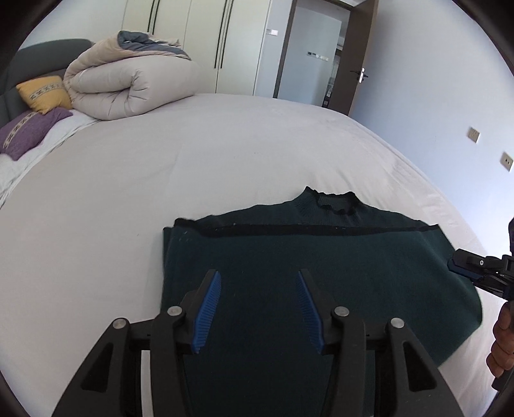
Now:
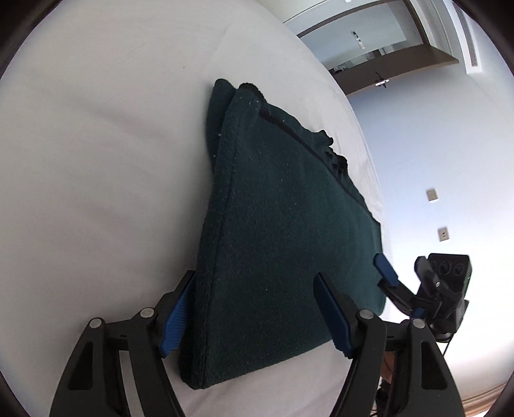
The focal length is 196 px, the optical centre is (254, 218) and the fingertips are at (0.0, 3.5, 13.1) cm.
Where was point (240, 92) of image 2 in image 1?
[172, 233]
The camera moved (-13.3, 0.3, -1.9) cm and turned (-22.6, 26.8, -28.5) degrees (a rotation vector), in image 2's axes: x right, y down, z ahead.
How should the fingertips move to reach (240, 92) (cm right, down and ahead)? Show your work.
Match in image 1: (172, 233)
Lens distortion: large, but it mostly cancels out here
Corrected for the turn = (172, 233) rotated by (22.6, -26.8, 28.5) degrees = (37, 45)
Shift in x = 37 - 240 = -203 px
Pixels from centre = 37 - 254 = -217 px
Depth = (focal length * move right - pixels from centre * move ahead) / shift = (196 * (-13.3) - (-217) * (-1.9)) / (-203) = (-2606.8 - 412.3) / (-203) = -3019.1 / (-203) = 14.9 cm
Right of the camera ≈ -1.3 cm
Down from the camera ≈ -11.3 cm
From the fingertips = (right, down, depth) - fingertips = (-1.3, -11.3, 14.9) - (0.0, 3.5, 13.1) = (-1.3, -14.8, 1.8) cm
Would the fingertips close on that exact spot? no
